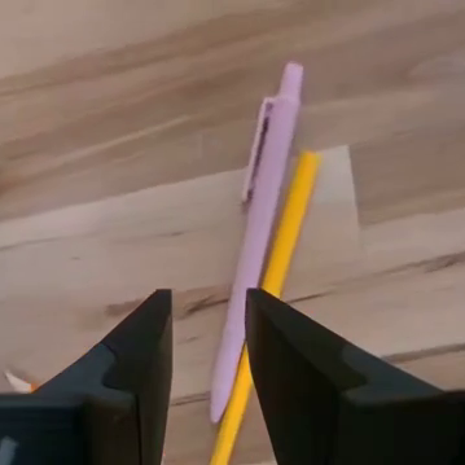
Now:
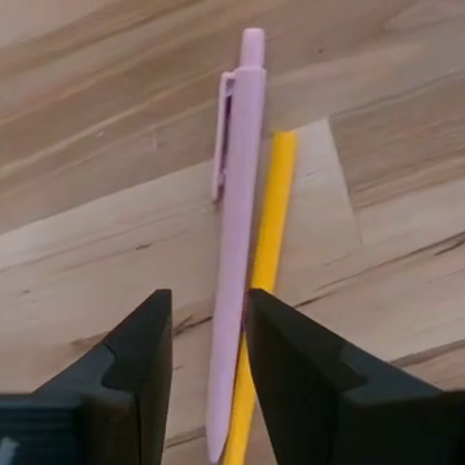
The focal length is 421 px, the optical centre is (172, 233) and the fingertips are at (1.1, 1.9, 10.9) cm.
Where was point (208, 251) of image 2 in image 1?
[231, 245]
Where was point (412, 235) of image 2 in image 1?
[409, 251]
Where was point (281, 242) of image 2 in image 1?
[295, 245]
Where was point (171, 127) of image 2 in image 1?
[215, 136]
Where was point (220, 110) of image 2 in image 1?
[258, 128]
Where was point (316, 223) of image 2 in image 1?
[328, 231]
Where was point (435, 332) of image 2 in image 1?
[422, 336]
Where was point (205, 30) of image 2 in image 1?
[253, 61]
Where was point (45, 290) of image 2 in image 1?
[92, 259]
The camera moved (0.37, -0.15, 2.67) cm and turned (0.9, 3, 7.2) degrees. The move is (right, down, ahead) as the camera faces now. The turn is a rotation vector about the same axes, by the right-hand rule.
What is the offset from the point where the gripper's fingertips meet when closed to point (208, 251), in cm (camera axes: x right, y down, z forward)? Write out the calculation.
Same point in image 1: (231, 245)
Lens distortion: small
With the camera's turn undone = (231, 245) rotated by (-0.9, -3, -7.2) degrees = (210, 245)
Shift in y = 245 - 251 = -6 px, too small to triangulate
Estimated depth: about 13.9 cm
Right of the camera = (x - centre x) * depth / focal length = (208 - 172) * 13.9 / 421 = 1.2 cm
Down from the camera = (y - centre y) * depth / focal length = (251 - 233) * 13.9 / 421 = 0.6 cm
Offset = (right, down, depth) - fingertips = (1.2, 0.6, 13.9) - (1.1, 1.9, 10.9) = (0.1, -1.3, 3.0) cm
If I closed now, would that point be between the fingertips? no
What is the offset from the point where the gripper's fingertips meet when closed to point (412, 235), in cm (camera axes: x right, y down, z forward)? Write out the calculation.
Same point in image 1: (409, 251)
Lens distortion: small
With the camera's turn undone = (409, 251) rotated by (-0.9, -3, -7.2) degrees = (382, 229)
Shift in x = 382 - 412 = -30 px
Pixels from centre = 382 - 172 = 210 px
Depth = (focal length * move right - pixels from centre * move ahead) / shift = (421 * 0.37 - 210 * 2.67) / (-30) = (155.77 - 560.7) / (-30) = -404.93 / (-30) = 13.5 cm
Right of the camera = (x - centre x) * depth / focal length = (412 - 172) * 13.5 / 421 = 7.7 cm
Down from the camera = (y - centre y) * depth / focal length = (235 - 233) * 13.5 / 421 = 0.1 cm
Offset = (right, down, depth) - fingertips = (7.7, 0.1, 13.5) - (1.1, 1.9, 10.9) = (6.6, -1.8, 2.6) cm
If I closed now, would that point be between the fingertips? no
